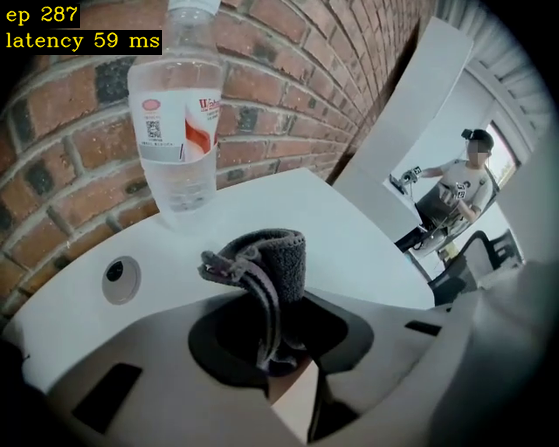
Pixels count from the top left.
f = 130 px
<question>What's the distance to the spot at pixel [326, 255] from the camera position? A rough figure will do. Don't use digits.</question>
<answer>twenty-one centimetres</answer>
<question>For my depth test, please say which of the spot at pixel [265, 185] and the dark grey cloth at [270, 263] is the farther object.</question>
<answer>the spot at pixel [265, 185]</answer>
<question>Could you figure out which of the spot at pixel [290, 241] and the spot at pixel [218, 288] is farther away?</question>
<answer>the spot at pixel [218, 288]</answer>
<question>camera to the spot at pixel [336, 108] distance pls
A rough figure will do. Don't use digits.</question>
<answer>thirty-three centimetres</answer>
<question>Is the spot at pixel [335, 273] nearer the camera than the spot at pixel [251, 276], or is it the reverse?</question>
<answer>the spot at pixel [251, 276]</answer>
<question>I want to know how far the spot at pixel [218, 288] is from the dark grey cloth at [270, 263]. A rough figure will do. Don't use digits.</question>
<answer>nine centimetres</answer>
